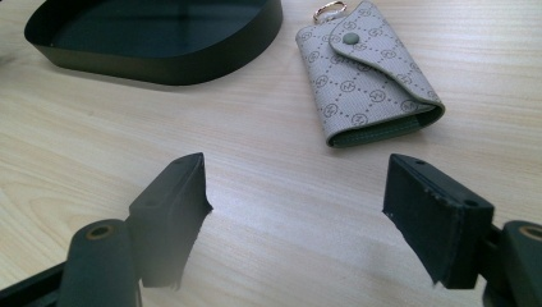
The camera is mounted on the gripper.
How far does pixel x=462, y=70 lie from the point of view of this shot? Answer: approx. 0.181 meters
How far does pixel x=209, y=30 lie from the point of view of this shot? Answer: approx. 0.266 meters
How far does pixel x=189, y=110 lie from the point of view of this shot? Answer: approx. 0.214 meters
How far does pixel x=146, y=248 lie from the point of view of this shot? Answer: approx. 0.068 meters
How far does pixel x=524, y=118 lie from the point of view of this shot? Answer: approx. 0.154 meters
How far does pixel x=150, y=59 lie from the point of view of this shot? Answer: approx. 0.216 meters
